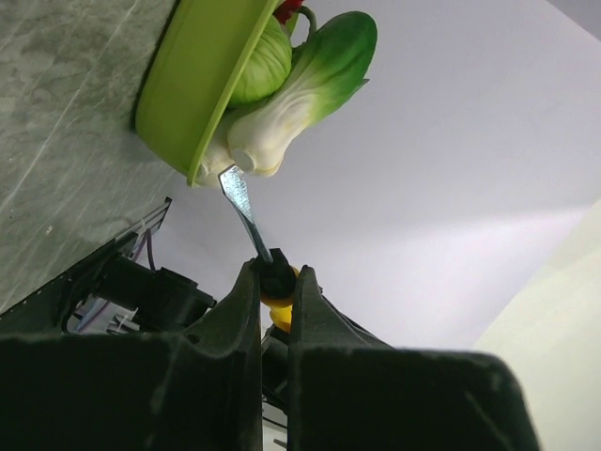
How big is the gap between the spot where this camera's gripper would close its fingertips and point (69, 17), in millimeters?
190

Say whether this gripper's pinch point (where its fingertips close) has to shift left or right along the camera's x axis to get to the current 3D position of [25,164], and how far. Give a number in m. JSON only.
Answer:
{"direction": "left", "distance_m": 0.168}

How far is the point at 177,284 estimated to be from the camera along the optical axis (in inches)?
19.44

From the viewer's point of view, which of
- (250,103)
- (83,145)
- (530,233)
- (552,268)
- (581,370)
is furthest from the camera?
(581,370)

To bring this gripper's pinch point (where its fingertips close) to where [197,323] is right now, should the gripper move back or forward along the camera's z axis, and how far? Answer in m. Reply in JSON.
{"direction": "back", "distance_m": 0.063}

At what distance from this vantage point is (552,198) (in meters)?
0.797

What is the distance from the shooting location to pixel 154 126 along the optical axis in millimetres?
346

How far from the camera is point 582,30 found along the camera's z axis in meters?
0.703

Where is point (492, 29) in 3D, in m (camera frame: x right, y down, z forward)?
(0.376, -0.386, 0.707)

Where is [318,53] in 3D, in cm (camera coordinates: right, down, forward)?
(2.1, -18.6, 39.0)

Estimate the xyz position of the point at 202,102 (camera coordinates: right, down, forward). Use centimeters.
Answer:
(-8.6, -11.1, 32.4)

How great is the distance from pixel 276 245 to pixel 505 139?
0.534 m

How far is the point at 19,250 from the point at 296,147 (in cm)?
55.2

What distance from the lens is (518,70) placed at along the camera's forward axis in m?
0.726

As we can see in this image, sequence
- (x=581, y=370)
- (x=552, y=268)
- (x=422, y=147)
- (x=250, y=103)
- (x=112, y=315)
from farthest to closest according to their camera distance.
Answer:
(x=581, y=370), (x=552, y=268), (x=422, y=147), (x=112, y=315), (x=250, y=103)

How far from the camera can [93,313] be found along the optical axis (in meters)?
0.595

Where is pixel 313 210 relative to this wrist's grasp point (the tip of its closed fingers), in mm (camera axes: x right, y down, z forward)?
(36, -54, 645)

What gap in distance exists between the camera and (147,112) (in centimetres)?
34.2

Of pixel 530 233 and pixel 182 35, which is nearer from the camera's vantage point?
pixel 182 35

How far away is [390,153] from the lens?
76.5 cm

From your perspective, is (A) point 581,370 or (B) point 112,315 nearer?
(B) point 112,315

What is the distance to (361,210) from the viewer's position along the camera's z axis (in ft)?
2.619

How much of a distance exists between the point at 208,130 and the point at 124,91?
0.076 metres

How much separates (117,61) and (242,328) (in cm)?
27.4

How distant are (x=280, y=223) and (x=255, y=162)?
0.461m

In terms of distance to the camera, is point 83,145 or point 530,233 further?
point 530,233

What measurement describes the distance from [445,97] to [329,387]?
32.07 inches
